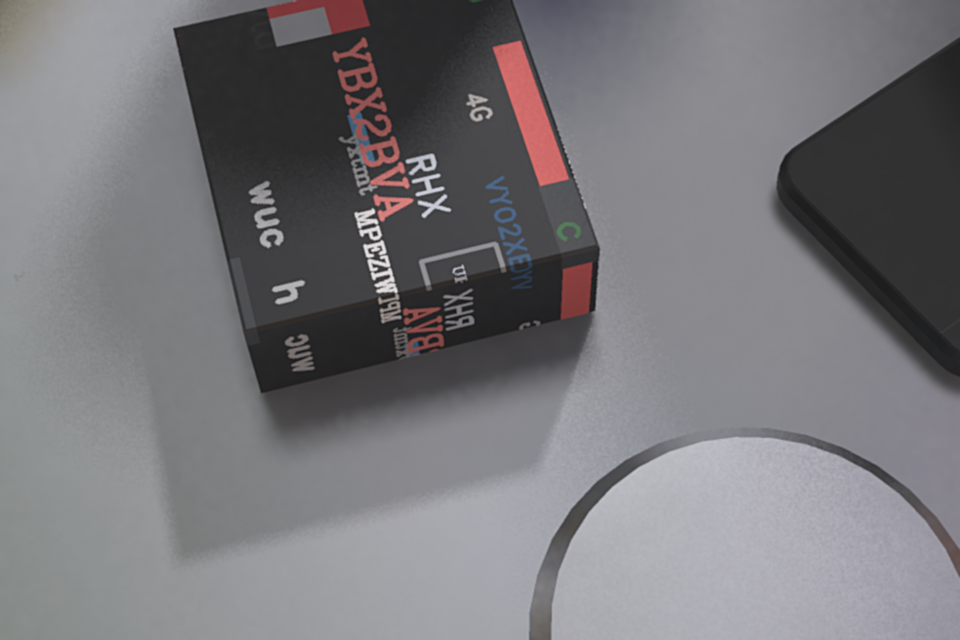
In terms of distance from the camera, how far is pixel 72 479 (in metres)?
0.377

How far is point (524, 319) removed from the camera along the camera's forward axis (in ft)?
1.271

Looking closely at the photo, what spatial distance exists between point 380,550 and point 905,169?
14.8 centimetres

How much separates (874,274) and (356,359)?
11.6cm

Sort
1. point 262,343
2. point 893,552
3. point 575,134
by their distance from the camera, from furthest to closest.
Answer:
point 575,134
point 262,343
point 893,552

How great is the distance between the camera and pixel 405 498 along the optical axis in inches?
14.68

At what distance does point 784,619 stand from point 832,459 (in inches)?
1.34

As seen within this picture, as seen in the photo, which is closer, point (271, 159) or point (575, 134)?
point (271, 159)

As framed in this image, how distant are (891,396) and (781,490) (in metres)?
0.060

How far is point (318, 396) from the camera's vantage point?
0.385 meters

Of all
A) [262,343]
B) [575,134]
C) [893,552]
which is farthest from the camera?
[575,134]

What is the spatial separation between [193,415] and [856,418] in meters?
0.144

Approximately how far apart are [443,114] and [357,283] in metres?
0.046

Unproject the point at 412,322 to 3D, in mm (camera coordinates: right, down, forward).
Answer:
(-14, 1, 375)

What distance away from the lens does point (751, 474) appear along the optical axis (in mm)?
336

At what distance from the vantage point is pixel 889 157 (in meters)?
0.402

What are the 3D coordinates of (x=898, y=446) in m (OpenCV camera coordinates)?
(0.090, 0.027, 0.377)

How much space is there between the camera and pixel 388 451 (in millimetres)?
378

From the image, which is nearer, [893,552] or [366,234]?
[893,552]

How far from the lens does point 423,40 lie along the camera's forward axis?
39.5cm

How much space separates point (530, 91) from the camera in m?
0.388

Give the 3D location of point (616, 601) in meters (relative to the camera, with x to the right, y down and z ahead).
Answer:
(0.025, 0.052, 0.324)

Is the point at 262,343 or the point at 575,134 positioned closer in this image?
the point at 262,343
